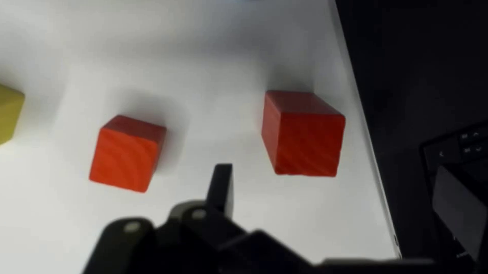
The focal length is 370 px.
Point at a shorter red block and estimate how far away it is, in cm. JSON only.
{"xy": [123, 157], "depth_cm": 18.7}
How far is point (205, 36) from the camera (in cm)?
20.5
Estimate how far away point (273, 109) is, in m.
0.18
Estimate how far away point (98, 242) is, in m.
0.10
